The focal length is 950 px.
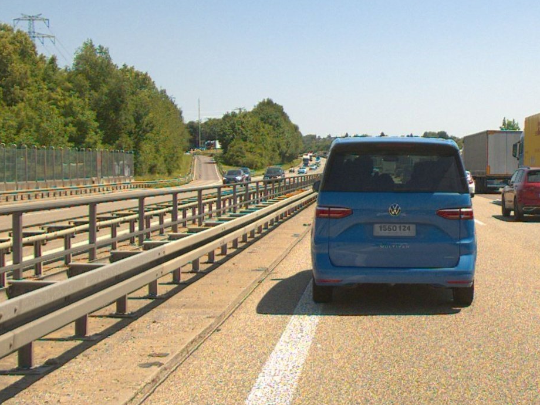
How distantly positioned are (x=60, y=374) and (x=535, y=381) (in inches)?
133

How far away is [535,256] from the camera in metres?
16.6

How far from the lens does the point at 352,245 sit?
10.3m

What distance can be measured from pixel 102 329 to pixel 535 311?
4.59m

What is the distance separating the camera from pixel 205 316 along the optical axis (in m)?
9.70

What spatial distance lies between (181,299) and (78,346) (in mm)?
2986

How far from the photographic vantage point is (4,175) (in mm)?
65674

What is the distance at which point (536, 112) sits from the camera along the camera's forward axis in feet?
137

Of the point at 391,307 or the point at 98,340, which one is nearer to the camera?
the point at 98,340

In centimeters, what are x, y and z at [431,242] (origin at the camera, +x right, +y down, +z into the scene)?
(174, 42, 1018)

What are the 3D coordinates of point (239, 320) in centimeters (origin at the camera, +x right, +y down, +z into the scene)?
(-31, 115, 985)

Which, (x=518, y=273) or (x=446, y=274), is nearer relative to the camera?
(x=446, y=274)

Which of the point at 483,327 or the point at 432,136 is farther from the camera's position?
the point at 432,136

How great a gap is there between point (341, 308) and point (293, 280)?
2.74 metres

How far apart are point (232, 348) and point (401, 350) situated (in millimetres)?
1446

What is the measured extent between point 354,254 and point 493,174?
51103mm

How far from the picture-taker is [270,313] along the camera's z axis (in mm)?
10331

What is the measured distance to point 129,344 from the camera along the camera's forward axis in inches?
319

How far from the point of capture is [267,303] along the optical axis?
11.0 metres

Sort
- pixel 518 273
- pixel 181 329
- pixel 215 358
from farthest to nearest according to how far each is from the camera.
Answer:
pixel 518 273
pixel 181 329
pixel 215 358

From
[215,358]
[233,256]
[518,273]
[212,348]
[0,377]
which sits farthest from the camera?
[233,256]

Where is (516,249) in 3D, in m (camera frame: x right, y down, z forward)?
(4.70, 0.88, 17.76)

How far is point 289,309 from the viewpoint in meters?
10.6
